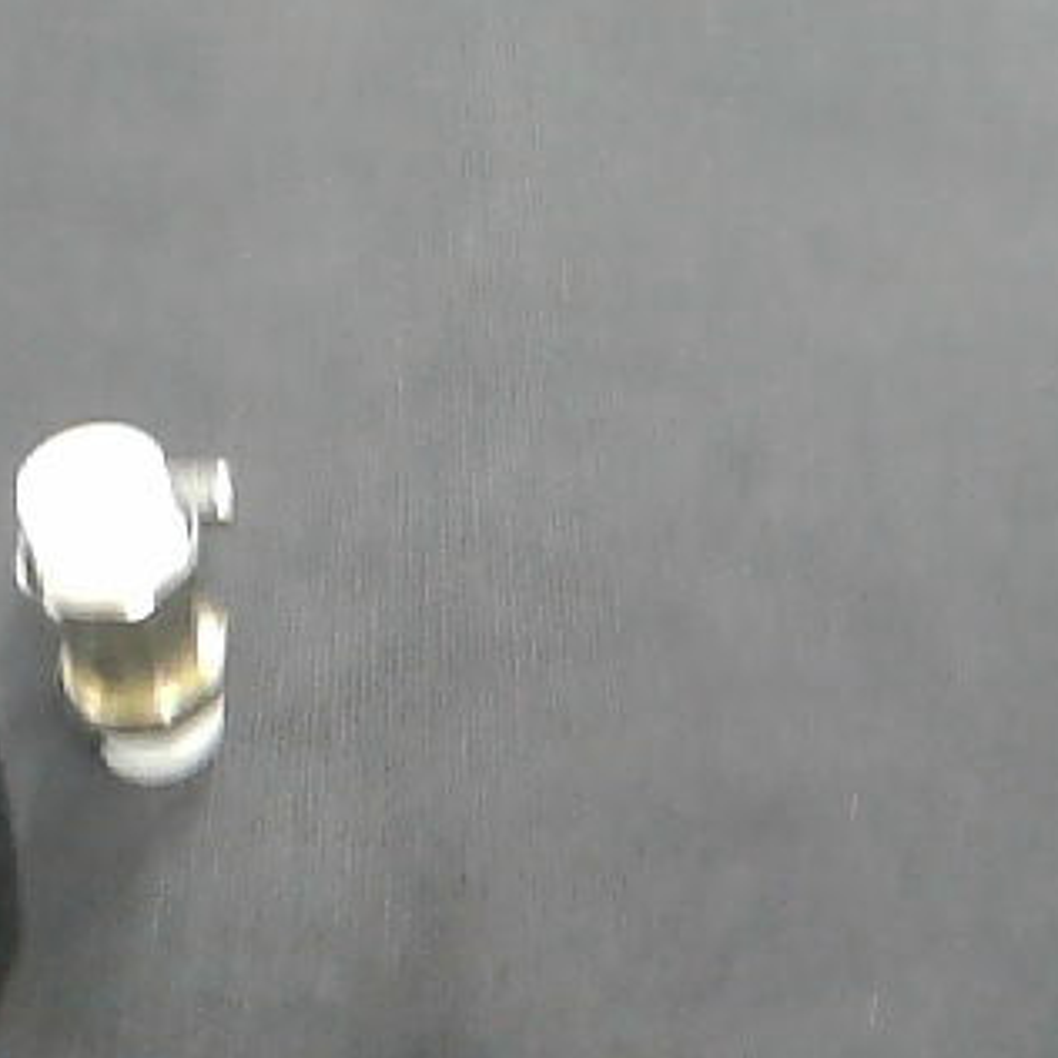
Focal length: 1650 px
Edge to edge, how wide is the small silvery valve seen at (112, 510)?
A: 0.085 meters
B: 0.020 meters
C: 0.041 meters
D: 0.010 meters
Answer: C
